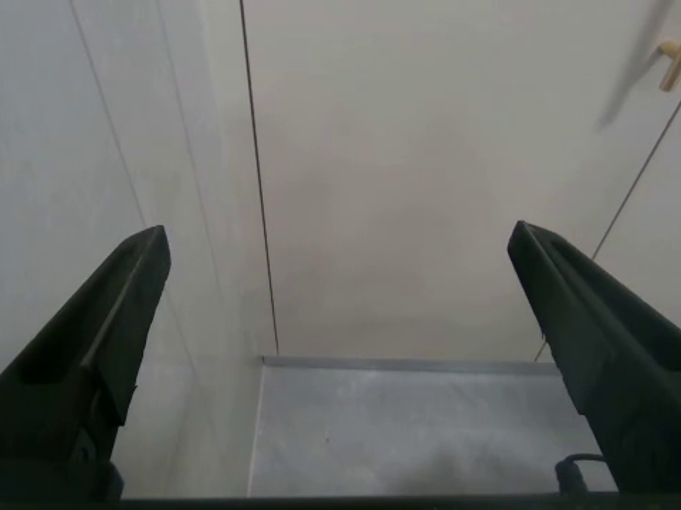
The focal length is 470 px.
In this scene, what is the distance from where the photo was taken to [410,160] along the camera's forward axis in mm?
525

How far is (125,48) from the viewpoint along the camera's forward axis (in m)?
0.244

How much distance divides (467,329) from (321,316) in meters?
0.229

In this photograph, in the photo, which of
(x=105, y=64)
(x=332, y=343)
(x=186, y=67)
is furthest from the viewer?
(x=332, y=343)

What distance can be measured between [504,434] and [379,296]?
1.037 ft

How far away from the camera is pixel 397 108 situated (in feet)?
1.581

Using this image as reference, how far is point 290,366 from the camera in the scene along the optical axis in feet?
2.647

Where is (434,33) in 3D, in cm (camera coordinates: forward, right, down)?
(43.2, 8.6, -20.4)

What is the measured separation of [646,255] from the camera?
0.648 meters

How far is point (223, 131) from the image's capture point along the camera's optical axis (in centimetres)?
48.8

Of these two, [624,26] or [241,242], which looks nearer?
[624,26]

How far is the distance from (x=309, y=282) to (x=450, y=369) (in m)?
0.330

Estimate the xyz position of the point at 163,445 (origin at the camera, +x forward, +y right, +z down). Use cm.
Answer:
(31.6, -12.5, 13.5)

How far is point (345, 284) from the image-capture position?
0.659m

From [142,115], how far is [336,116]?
252mm

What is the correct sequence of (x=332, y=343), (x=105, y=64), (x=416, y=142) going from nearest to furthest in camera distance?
1. (x=105, y=64)
2. (x=416, y=142)
3. (x=332, y=343)

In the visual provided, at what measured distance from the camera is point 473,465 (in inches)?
28.25

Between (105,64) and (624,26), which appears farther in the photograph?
(624,26)

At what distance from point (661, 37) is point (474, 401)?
57.0 cm

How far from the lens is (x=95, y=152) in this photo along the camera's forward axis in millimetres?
208

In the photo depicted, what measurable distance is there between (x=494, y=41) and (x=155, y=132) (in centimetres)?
32.5

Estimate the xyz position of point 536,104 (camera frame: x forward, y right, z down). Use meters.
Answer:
(0.486, 0.199, -0.154)
